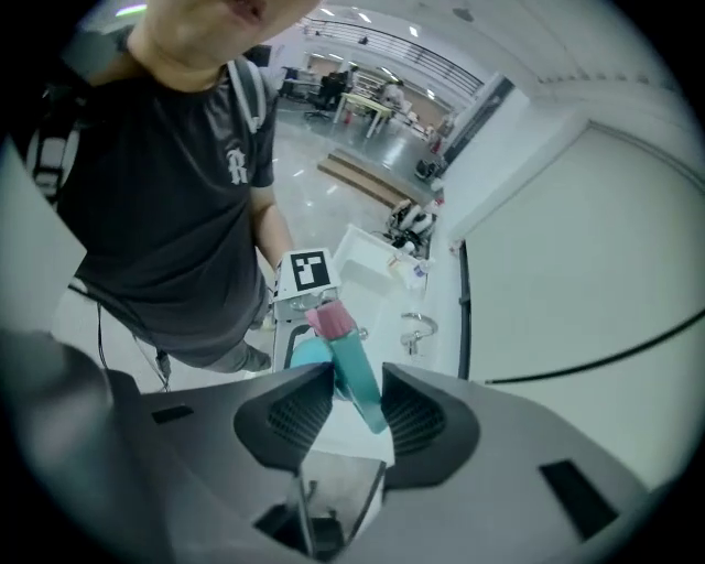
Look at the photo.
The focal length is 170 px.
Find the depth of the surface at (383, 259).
Roughly 36.2in.
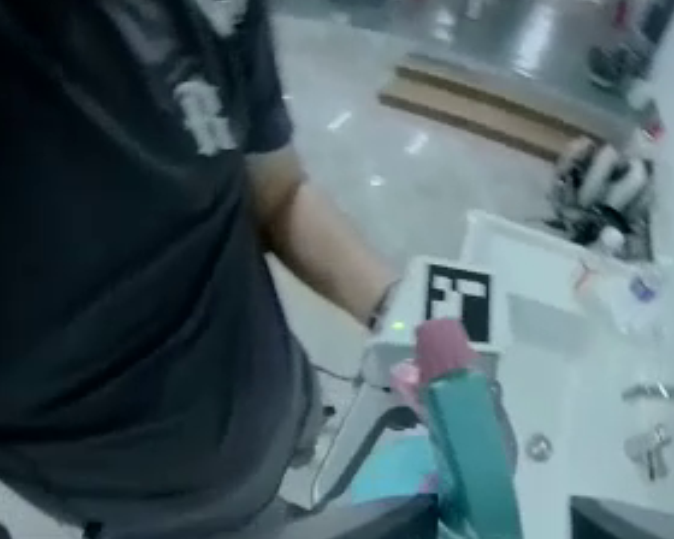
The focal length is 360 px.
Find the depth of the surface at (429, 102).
Roughly 104.3in.
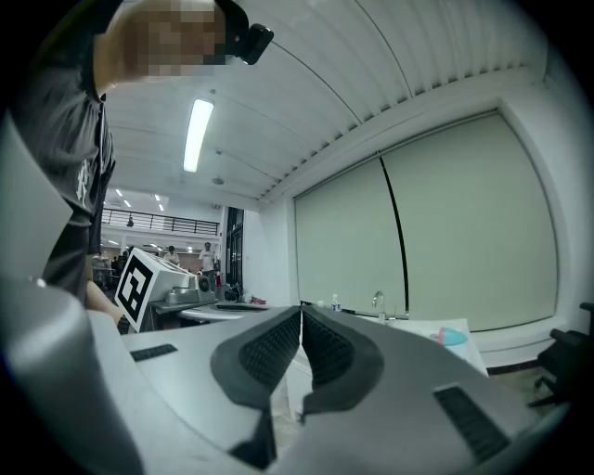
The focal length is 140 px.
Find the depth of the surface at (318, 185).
Roughly 94.5in.
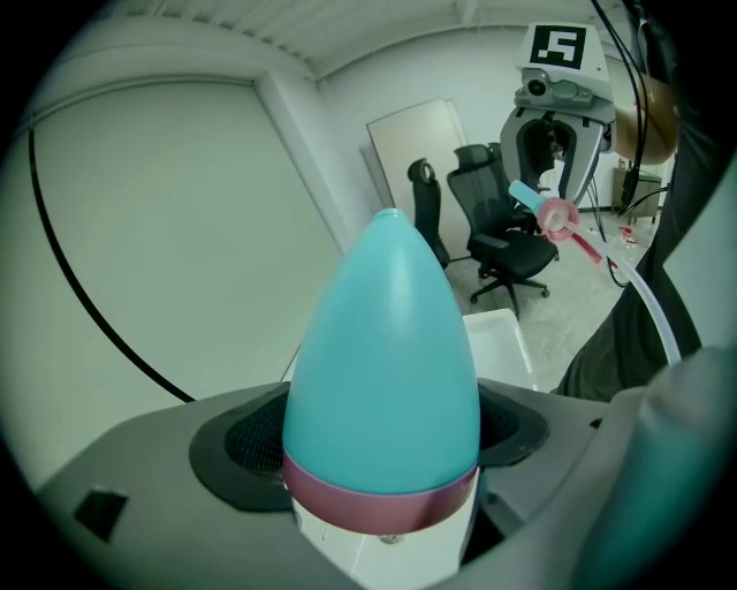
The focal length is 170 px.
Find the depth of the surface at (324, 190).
Roughly 61.4in.
